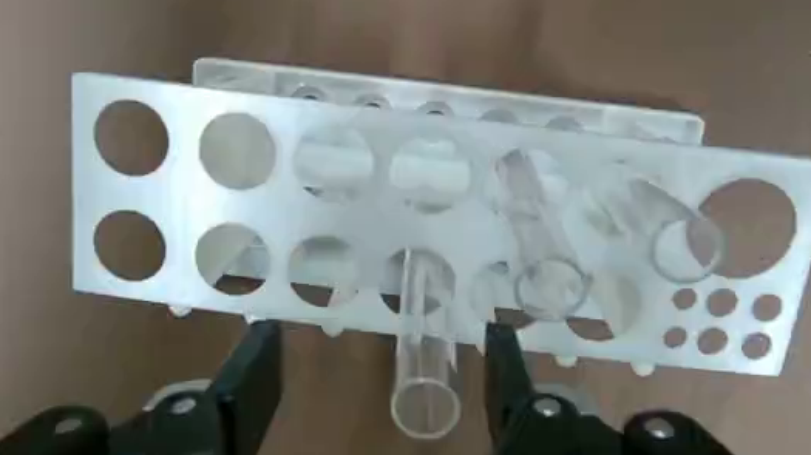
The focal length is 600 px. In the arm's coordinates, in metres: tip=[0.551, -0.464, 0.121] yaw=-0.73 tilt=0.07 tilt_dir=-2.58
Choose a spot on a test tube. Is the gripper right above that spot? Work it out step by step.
Test tube: at (425, 407)
Spot straight below the gripper: (389, 323)
Offset right in the picture: about 0.011 m
Offset up in the picture: about -0.011 m
Picture right, in the arm's axes = (cos(yaw), sin(yaw)) = (cos(-0.73), sin(-0.73)) = (0.745, -0.667)
Picture up, in the arm's axes = (-sin(yaw), cos(yaw)) = (0.667, 0.745)
Move = offset right * picture right + offset up * picture up = 0.011 * (0.745, -0.667) + (-0.011) * (0.667, 0.745) = (0.001, -0.016) m
Target = tip + move = (0.551, -0.464) + (0.001, -0.016) = (0.552, -0.480) m
Distance to move = sqrt(0.001^2 + (-0.016)^2) = 0.016 m
Lined up (within 0.02 m)? 0.016 < 0.02, so yes
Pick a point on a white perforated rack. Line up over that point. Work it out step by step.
White perforated rack: at (357, 176)
Spot straight below the gripper: (389, 323)
Offset right in the picture: about -0.010 m
Offset up in the picture: about 0.039 m
Picture right, in the arm's axes = (cos(yaw), sin(yaw)) = (cos(-0.73), sin(-0.73)) = (0.745, -0.667)
Picture up, in the arm's axes = (-sin(yaw), cos(yaw)) = (0.667, 0.745)
Move = offset right * picture right + offset up * picture up = -0.010 * (0.745, -0.667) + 0.039 * (0.667, 0.745) = (0.019, 0.036) m
Target = tip + move = (0.551, -0.464) + (0.019, 0.036) = (0.570, -0.428) m
Distance to move = sqrt(0.019^2 + 0.036^2) = 0.041 m
Already lined up (within 0.02 m)? 0.041 >= 0.02, so no
